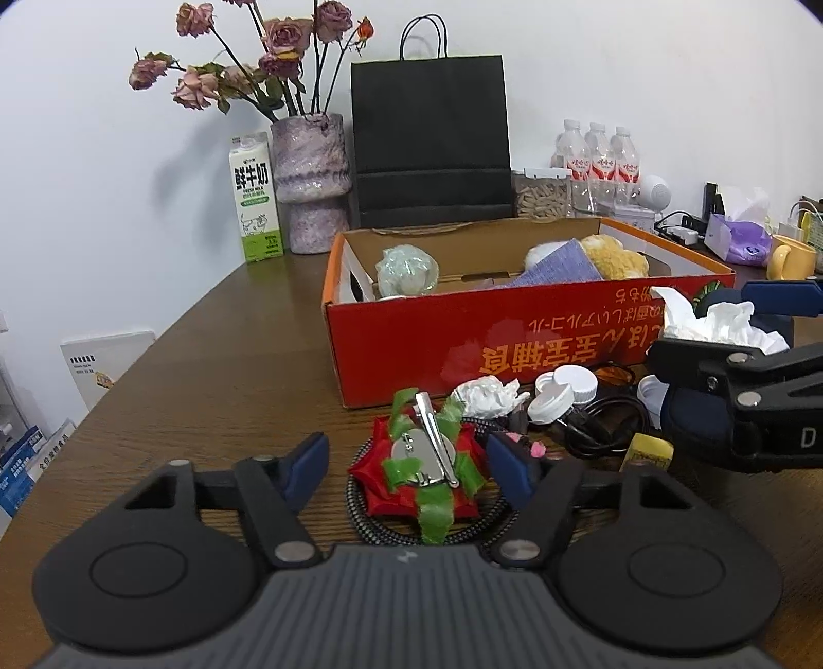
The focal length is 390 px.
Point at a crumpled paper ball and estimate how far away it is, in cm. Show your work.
Location: (486, 397)
Endpoints: (484, 376), (498, 418)
Span in the image = √((498 − 484)² + (418 − 376)²) = 44 px
Physical span ≈ 2.6 cm
Distance from the camera = focal length × physical span ÷ span in the image = 390 × 2.6 ÷ 44 = 23.0 cm
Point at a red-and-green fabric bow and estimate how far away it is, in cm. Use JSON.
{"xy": [419, 476], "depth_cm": 15.1}
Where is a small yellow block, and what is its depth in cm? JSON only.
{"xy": [647, 452], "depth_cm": 14.4}
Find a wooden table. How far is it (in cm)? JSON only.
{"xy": [216, 371], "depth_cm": 30.6}
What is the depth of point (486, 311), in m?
0.218
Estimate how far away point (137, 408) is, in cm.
25.8
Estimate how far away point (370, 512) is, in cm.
14.9
